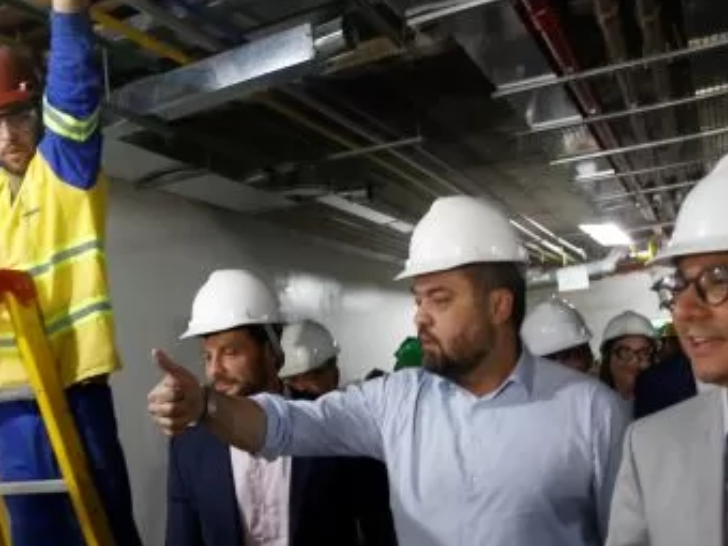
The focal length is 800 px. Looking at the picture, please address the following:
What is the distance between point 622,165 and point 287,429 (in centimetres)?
420

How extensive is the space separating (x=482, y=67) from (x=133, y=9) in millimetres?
1319

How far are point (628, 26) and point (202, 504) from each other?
9.73ft

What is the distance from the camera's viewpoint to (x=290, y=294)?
584 cm

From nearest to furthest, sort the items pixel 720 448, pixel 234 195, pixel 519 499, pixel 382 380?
1. pixel 720 448
2. pixel 519 499
3. pixel 382 380
4. pixel 234 195

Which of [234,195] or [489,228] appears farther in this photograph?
[234,195]

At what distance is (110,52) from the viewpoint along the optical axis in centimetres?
331

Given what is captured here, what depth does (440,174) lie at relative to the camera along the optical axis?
17.1ft

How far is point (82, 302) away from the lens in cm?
225

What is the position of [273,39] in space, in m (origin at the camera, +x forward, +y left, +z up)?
(2.91, 0.32, 0.78)

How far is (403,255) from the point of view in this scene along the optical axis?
831cm

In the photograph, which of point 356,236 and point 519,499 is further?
point 356,236

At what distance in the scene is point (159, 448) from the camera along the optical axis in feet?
13.9

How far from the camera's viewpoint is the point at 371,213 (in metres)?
5.68

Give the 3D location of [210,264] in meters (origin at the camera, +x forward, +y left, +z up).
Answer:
(4.80, 0.92, 0.03)

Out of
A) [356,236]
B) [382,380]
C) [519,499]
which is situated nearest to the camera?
[519,499]

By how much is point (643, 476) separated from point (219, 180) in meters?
3.48

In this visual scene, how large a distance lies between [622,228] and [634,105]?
385cm

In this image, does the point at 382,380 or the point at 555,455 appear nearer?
the point at 555,455

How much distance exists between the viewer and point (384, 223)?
620 centimetres

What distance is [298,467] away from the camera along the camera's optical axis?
7.31 feet

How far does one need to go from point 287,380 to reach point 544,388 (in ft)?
6.33

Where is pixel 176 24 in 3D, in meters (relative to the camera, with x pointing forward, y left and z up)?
(2.84, 0.64, 0.82)
